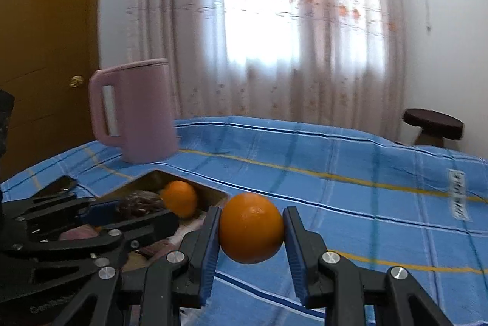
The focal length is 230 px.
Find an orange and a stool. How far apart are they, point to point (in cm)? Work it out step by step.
Orange: at (251, 224), depth ~ 10.1 cm
Stool: at (437, 127), depth ~ 140.9 cm
Difference across the image ~ 152.6 cm
Depth difference = 140.9 - 10.1 = 130.8 cm
Straight-line distance = sqrt(difference across the image**2 + depth difference**2) = sqrt(152.6**2 + 130.8**2) = 201.0 cm
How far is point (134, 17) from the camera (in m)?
0.791
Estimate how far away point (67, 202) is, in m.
0.127
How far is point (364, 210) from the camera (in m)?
0.282
